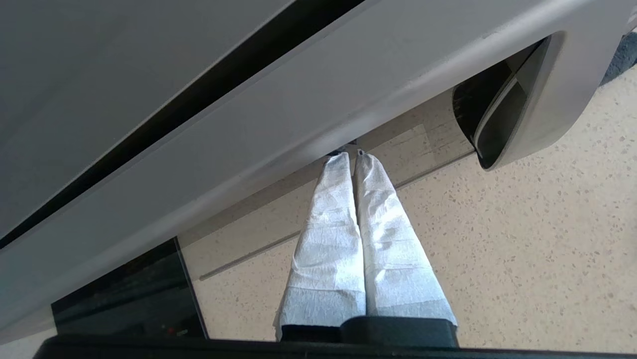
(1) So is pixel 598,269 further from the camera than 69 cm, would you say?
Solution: nope
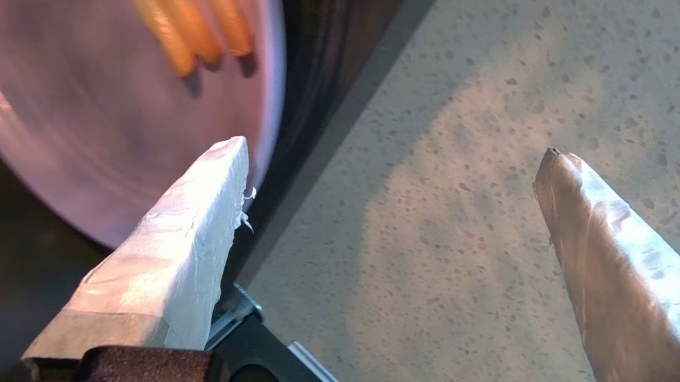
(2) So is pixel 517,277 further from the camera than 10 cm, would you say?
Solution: yep
